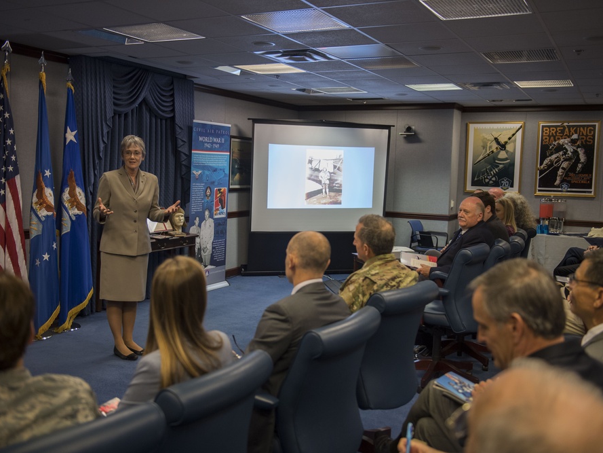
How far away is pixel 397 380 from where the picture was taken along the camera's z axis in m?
2.99

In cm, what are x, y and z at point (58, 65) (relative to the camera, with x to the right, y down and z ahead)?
(-234, -155, 550)

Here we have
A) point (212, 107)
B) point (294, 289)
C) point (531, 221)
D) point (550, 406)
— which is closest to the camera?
point (550, 406)

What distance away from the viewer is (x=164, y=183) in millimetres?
6768

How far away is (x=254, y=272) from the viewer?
836 cm

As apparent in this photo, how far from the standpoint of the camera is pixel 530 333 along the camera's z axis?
164 cm

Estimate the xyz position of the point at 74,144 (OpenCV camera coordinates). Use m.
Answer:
(-2.11, -0.76, 5.31)

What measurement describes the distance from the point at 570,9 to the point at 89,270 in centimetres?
450

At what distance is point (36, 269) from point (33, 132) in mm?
1321

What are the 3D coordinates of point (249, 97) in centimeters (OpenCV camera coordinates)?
(-76, -191, 851)

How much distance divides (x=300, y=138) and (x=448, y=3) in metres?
4.88

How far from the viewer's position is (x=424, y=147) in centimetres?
919

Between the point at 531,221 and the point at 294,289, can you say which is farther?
the point at 531,221

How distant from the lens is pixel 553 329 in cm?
164

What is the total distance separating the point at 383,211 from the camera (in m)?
8.99

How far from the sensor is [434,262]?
4814mm

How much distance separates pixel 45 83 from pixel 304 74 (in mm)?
2721

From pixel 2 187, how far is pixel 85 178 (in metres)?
0.99

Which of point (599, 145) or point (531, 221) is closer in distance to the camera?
point (531, 221)

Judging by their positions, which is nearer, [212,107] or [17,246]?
[17,246]

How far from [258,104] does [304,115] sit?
4.43 feet

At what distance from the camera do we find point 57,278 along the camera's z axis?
5.19 m

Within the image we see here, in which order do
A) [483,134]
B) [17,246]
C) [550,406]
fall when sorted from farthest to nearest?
[483,134] → [17,246] → [550,406]
